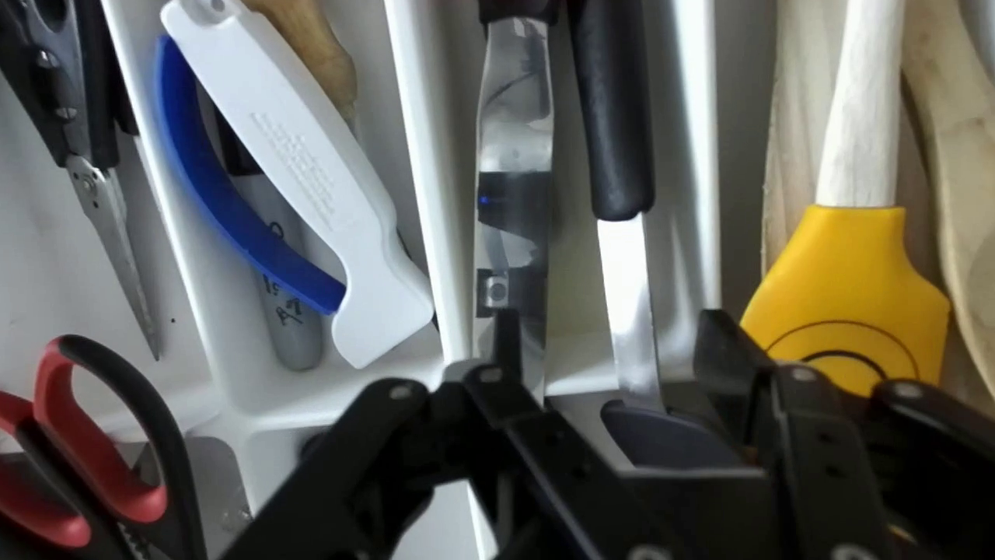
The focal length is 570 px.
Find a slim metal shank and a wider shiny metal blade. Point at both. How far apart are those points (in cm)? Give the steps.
Slim metal shank: at (627, 288), depth ≈ 20.5 cm
Wider shiny metal blade: at (515, 117), depth ≈ 20.5 cm
Gap across the image ≈ 7.3 cm
Depth gap = 20.5 − 20.5 = 0.0 cm
Straight-line distance = √(gap across the image² + depth gap²) = √(7.3² + 0.0²) = 7.3 cm
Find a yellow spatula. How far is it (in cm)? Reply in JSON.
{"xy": [847, 304], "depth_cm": 16.7}
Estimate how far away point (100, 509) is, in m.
0.233
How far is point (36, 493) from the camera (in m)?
0.236
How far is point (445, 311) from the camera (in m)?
0.215
